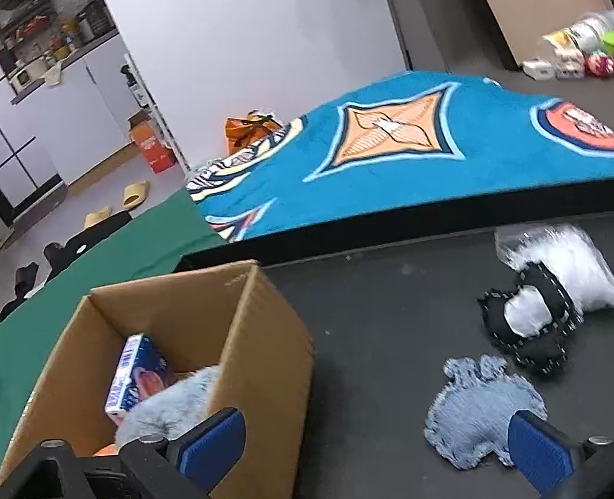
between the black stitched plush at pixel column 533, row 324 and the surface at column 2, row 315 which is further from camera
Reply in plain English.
The surface at column 2, row 315 is the more distant one.
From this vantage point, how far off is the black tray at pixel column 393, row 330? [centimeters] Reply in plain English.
That's 28.7 centimeters.
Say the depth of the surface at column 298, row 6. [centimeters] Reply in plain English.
About 136.3 centimeters from the camera.
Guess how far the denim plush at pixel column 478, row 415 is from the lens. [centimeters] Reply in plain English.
Roughly 20.2 centimeters.
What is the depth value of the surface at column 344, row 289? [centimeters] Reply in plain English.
I'd estimate 33.5 centimeters.
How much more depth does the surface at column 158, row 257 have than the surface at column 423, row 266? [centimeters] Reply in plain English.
Approximately 19.5 centimeters.
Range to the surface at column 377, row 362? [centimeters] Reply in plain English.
27.4 centimeters.
